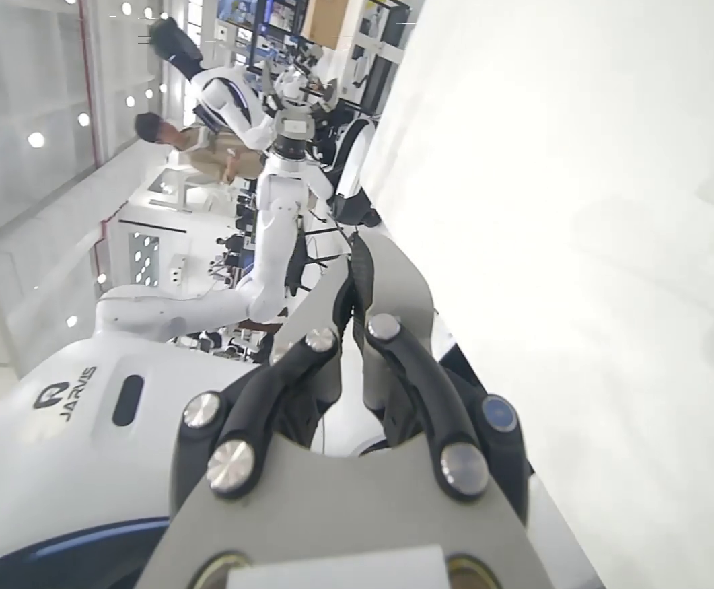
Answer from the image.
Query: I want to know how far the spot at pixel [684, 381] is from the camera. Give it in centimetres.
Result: 18.4 centimetres
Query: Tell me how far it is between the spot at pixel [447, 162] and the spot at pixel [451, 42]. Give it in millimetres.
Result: 207 millimetres
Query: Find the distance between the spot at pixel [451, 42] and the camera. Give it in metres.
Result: 0.422 metres
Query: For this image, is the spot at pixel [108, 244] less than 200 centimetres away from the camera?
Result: no
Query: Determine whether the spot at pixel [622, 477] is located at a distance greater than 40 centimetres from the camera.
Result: no
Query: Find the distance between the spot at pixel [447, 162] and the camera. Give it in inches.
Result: 16.8 inches
